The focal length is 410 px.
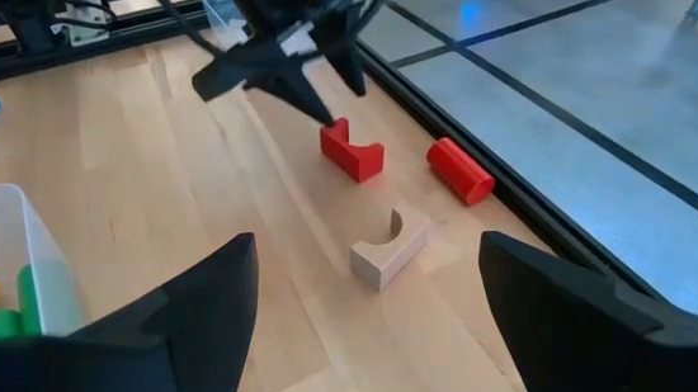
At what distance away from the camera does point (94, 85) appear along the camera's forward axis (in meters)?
0.511

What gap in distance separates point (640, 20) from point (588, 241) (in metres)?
2.773

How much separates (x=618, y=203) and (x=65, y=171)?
1659 mm

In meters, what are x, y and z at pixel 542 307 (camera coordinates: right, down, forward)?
(0.036, 0.021, 0.080)

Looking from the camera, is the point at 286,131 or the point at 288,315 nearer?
the point at 288,315

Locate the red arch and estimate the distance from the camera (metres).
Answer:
(353, 154), 0.370 metres

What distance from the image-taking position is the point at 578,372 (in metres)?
0.071

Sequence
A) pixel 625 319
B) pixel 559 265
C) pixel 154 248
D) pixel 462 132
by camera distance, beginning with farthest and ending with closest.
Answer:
pixel 462 132 → pixel 154 248 → pixel 559 265 → pixel 625 319

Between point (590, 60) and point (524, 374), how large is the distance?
97.88 inches

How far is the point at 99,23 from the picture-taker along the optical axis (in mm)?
548

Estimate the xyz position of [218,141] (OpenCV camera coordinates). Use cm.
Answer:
(-13.8, -5.8, 43.0)

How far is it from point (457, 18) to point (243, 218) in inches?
99.07

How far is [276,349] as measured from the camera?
0.282 meters

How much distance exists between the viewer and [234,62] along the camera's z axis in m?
0.269

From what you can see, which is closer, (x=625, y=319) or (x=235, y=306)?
(x=625, y=319)

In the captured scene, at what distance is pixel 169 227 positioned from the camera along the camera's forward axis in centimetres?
35.2

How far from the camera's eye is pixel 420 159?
408 mm

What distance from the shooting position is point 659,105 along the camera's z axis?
187.8cm
